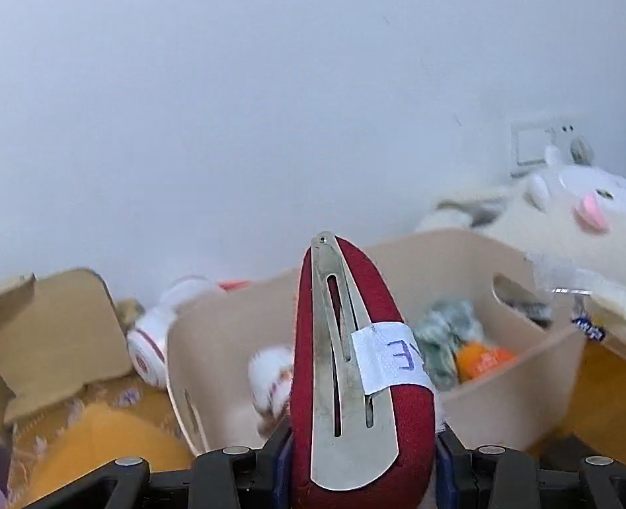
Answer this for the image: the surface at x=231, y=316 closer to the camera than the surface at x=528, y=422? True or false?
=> false
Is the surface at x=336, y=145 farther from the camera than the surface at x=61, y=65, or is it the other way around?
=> surface at x=336, y=145
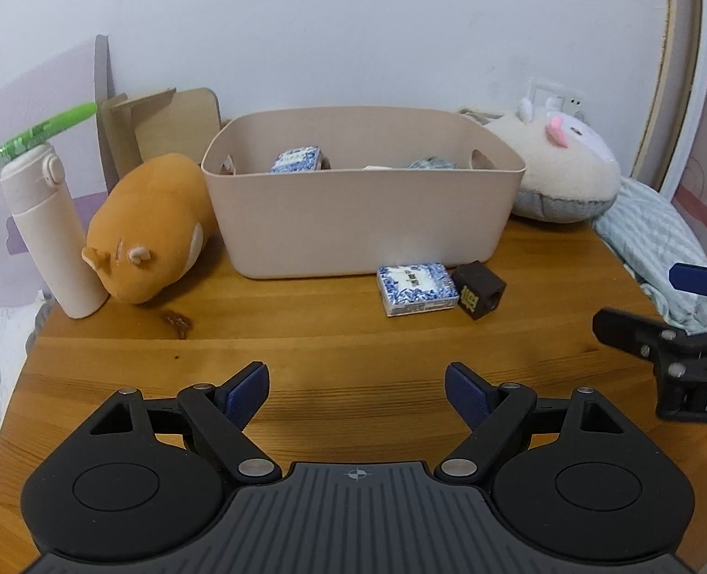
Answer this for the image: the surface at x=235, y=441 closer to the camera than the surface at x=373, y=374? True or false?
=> true
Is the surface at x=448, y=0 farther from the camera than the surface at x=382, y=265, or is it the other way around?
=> surface at x=448, y=0
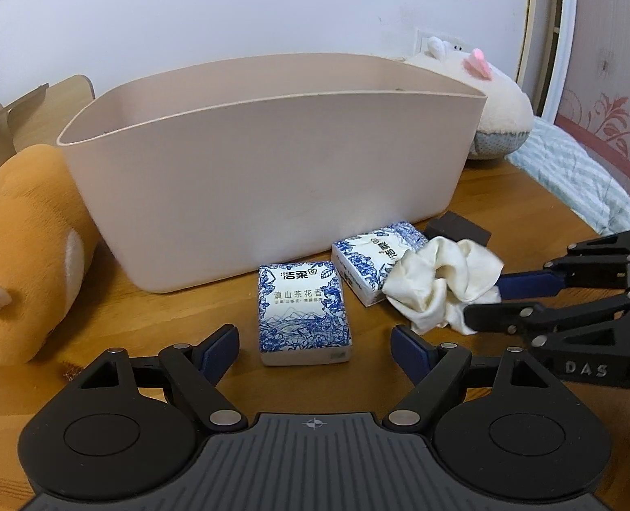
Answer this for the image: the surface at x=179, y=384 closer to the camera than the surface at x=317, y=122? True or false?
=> true
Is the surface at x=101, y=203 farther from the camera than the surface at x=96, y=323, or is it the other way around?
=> surface at x=96, y=323
